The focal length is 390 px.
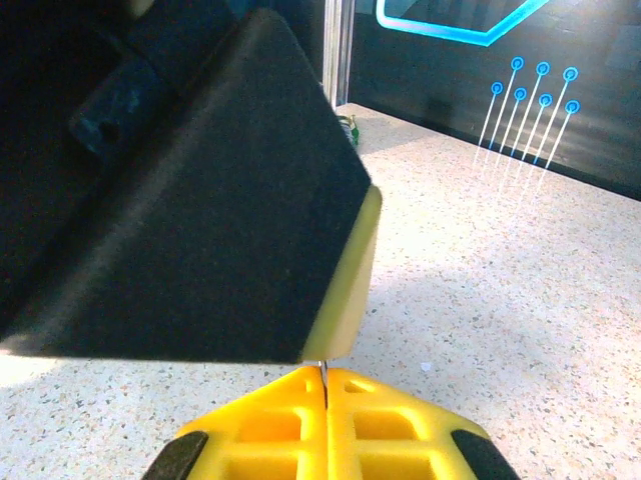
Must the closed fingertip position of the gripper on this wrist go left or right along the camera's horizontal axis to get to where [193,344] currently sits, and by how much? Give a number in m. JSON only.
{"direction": "left", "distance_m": 0.017}

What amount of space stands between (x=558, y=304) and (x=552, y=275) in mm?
41

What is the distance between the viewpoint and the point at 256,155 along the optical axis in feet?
0.18

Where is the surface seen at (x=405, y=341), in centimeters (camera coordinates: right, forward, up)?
(6.5, 30.7, -7.6)

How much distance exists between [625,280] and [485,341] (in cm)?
18.2

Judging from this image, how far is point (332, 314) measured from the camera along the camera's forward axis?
0.06m

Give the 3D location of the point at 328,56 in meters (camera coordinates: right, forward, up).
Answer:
(0.012, 0.751, 0.362)

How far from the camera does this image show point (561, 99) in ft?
1.77

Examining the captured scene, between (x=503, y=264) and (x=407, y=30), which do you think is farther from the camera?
(x=407, y=30)

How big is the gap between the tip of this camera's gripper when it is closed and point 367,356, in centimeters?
21.0

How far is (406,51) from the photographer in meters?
0.68

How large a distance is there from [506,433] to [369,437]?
0.736 ft

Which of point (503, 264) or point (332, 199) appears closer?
point (332, 199)

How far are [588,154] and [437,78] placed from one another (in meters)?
0.26

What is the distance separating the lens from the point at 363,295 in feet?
0.25

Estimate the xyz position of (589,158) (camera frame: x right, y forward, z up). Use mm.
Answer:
(374, 542, 120)

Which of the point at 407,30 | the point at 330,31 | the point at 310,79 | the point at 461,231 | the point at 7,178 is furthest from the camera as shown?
the point at 330,31

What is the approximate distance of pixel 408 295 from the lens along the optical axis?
348 mm

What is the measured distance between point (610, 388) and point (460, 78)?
0.51 metres

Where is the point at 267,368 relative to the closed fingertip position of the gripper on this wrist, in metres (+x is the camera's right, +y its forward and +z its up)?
(-0.040, 0.190, -0.055)

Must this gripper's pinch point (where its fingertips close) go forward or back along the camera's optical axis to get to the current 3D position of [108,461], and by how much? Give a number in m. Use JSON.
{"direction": "forward", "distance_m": 0.135}

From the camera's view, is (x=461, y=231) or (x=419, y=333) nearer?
(x=419, y=333)

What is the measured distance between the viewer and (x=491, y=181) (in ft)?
1.75

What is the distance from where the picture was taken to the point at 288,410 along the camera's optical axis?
0.07m

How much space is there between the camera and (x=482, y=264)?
1.271ft

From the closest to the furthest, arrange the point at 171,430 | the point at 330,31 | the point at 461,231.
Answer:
1. the point at 171,430
2. the point at 461,231
3. the point at 330,31

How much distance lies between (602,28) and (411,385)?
20.04 inches
